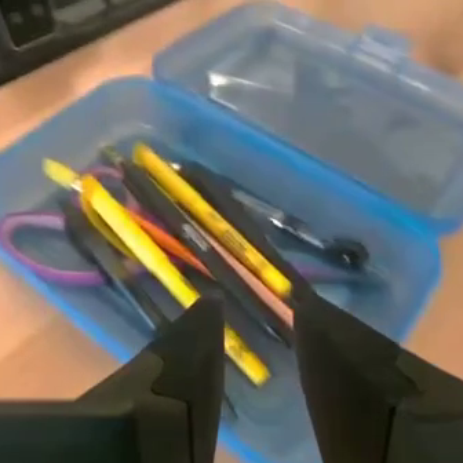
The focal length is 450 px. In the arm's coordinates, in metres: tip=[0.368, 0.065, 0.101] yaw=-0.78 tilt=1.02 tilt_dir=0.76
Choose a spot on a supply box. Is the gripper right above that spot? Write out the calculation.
Supply box: at (245, 236)
Where the gripper would land: (229, 435)
Offset right in the image ≈ 0.010 m
Offset up in the image ≈ 0.097 m
Image right, in the arm's axes = (cos(yaw), sin(yaw)) = (cos(-0.78), sin(-0.78)) = (0.711, -0.703)
Image up, in the arm's axes = (-sin(yaw), cos(yaw)) = (0.703, 0.711)
Move = offset right × image right + offset up × image up = 0.010 × (0.711, -0.703) + 0.097 × (0.703, 0.711) = (0.075, 0.062) m
Goal = tip + move = (0.368, 0.065) + (0.075, 0.062) = (0.443, 0.127) m
Distance to move = √(0.075² + 0.062²) = 0.097 m
Lined up (within 0.02 m)? 0.097 ≥ 0.02, so no
